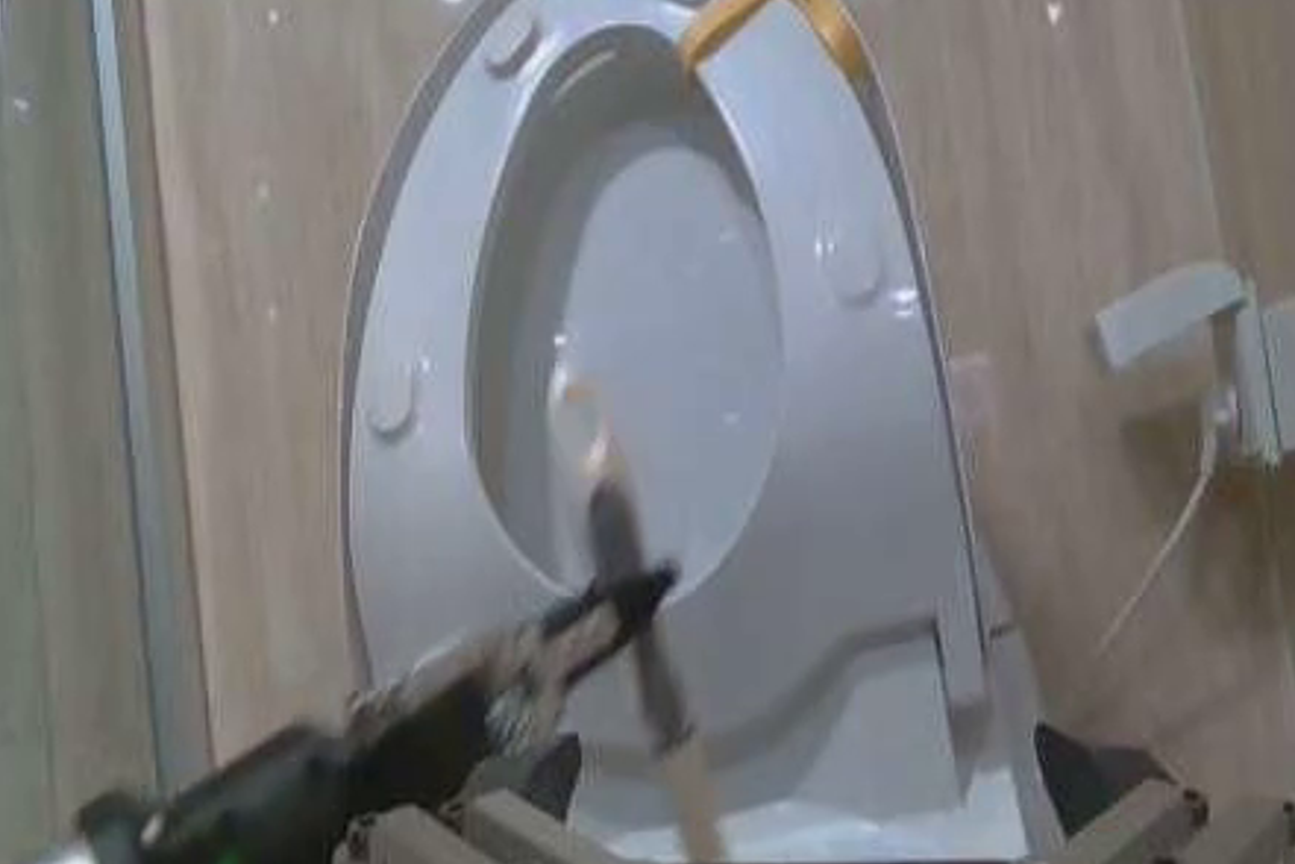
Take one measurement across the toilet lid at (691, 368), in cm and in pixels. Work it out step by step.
True size ≈ 37.1 cm
Edge pixels: (345, 408), (935, 341)
Size in the image = √((935 − 345)² + (408 − 341)²) = 594 px
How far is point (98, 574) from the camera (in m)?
0.925
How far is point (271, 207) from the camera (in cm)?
98.6
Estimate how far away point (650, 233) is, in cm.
66.5
